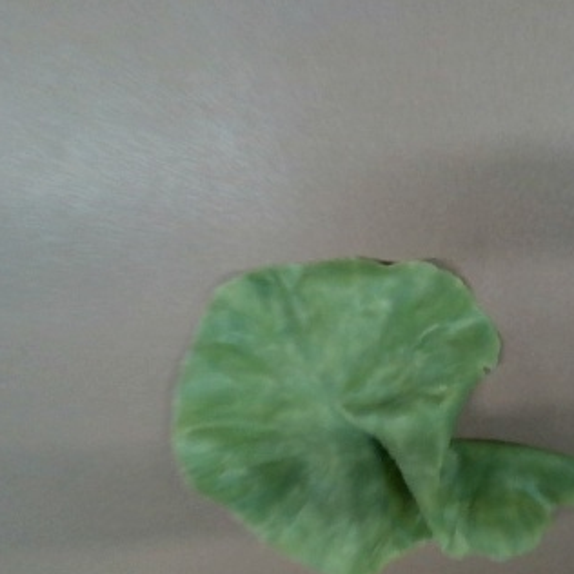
need width of the leaf located at (329, 373)
A rough figure will do. Answer: 9cm
Quick one: depth of the leaf located at (329, 373)? A rough figure will do. Answer: 23cm
